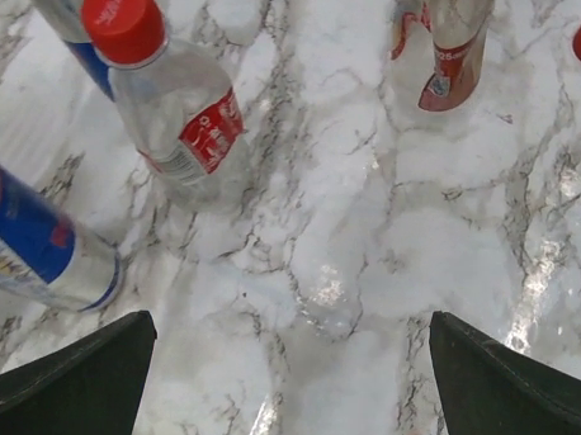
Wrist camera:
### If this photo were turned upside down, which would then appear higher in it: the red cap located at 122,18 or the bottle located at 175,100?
the bottle

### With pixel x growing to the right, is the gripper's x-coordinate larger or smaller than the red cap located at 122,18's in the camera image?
larger

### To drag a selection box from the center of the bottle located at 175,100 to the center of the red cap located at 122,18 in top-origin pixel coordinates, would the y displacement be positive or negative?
negative

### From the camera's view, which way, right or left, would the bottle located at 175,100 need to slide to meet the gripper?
right

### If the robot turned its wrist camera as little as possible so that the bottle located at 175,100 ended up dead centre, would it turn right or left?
left

